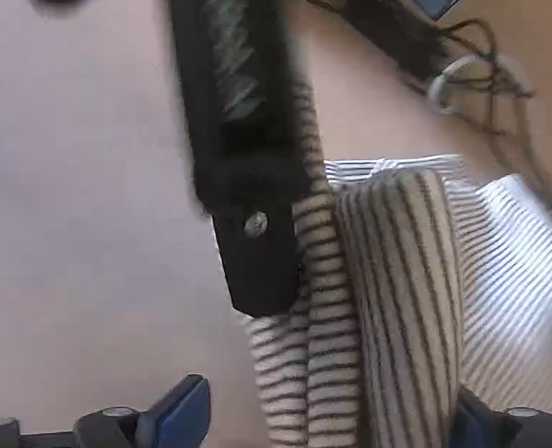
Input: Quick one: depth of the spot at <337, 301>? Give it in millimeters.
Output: Somewhere near 124 millimeters.
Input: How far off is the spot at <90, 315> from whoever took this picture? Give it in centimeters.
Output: It's roughly 17.6 centimeters from the lens.
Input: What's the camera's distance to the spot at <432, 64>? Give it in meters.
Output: It's roughly 0.495 meters from the lens.
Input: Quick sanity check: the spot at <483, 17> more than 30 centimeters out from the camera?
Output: yes
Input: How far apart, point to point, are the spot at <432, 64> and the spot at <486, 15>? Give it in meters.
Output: 0.110 meters or so.
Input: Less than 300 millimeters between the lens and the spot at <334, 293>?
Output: yes
